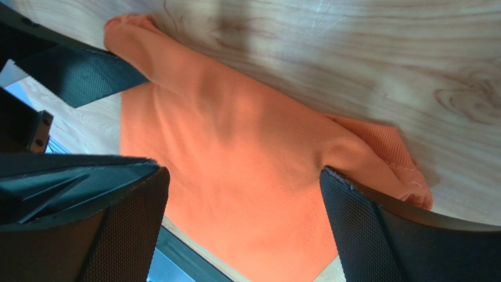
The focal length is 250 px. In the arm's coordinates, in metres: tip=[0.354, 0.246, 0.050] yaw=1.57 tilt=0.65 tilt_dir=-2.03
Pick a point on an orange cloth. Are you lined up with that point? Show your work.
Orange cloth: at (244, 145)
Spot straight below the gripper: (260, 155)
Offset right in the picture: about -0.012 m
Offset up in the picture: about 0.003 m
Picture right, in the arm's axes = (cos(yaw), sin(yaw)) = (cos(1.57), sin(1.57)) = (0.001, 1.000)
Picture up, in the arm's axes = (-sin(yaw), cos(yaw)) = (-1.000, 0.001)
Move = offset right * picture right + offset up * picture up = -0.012 * (0.001, 1.000) + 0.003 * (-1.000, 0.001) = (-0.003, -0.012) m
Goal = tip + move = (0.354, 0.246) + (-0.003, -0.012) = (0.351, 0.234) m
Distance to move = sqrt((-0.003)^2 + (-0.012)^2) = 0.012 m
Lined up (within 0.02 m)? 0.012 < 0.02, so yes
